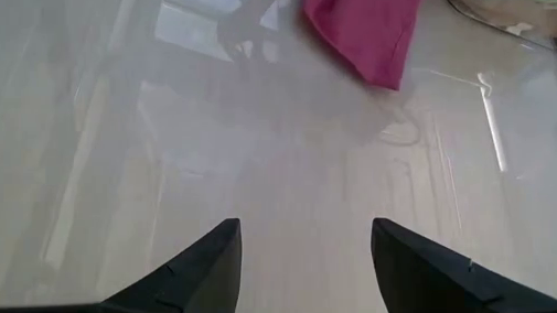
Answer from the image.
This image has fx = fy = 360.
[request] I need the actual distance from the spot at 535,287 to the magenta towel at 365,22, not the on-screen one. Report lengths in cm.
[reply] 26.8cm
[request] How far off is the spot at 308,295 from whoever took this picture? Report lengths in cm.
[reply] 20.5cm
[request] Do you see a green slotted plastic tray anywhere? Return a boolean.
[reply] false
